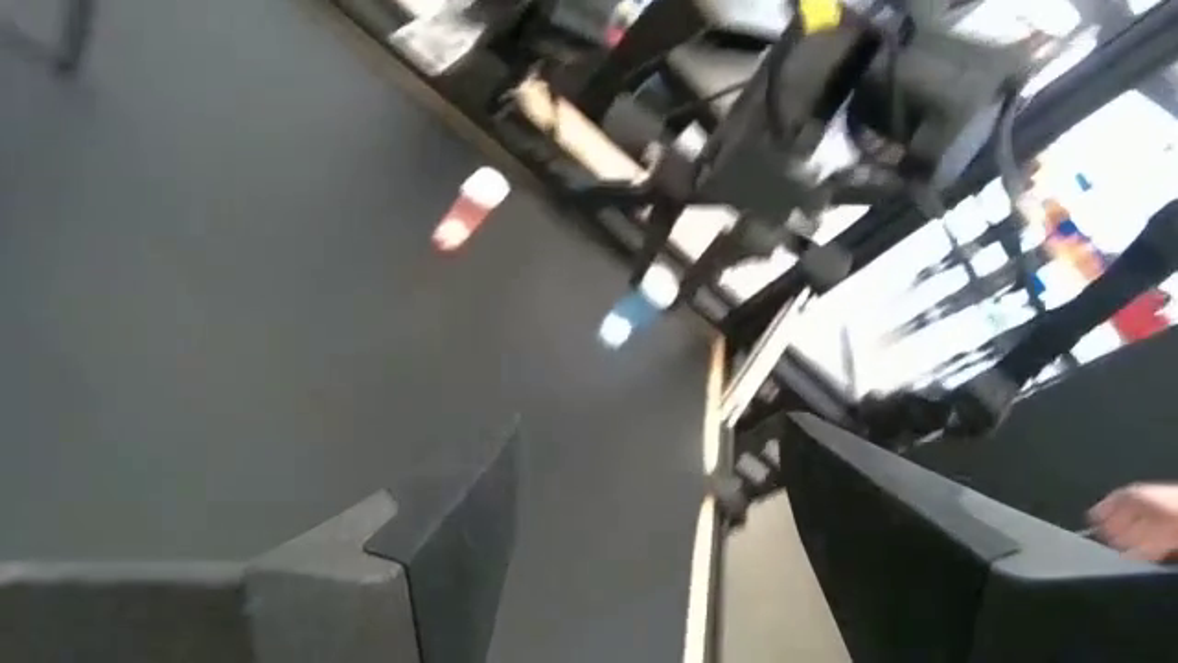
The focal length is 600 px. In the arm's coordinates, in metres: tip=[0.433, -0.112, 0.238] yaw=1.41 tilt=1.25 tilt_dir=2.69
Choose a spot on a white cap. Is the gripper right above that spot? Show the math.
White cap: pixel (485, 186)
Spot straight below the gripper: below the image
Error right in the image: about 0.019 m
Error up in the image: about 0.310 m
Image right, in the arm's axes = (cos(yaw), sin(yaw)) = (cos(1.41), sin(1.41)) = (0.160, 0.987)
Image up, in the arm's axes = (-sin(yaw), cos(yaw)) = (-0.987, 0.160)
Move = error right * image right + error up * image up = 0.019 * (0.160, 0.987) + 0.310 * (-0.987, 0.160) = (-0.303, 0.068) m
Target = tip + move = (0.433, -0.112) + (-0.303, 0.068) = (0.130, -0.044) m
Length of the move = sqrt((-0.303)^2 + 0.068^2) = 0.311 m
Lined up (within 0.02 m)? 0.311 >= 0.02, so no
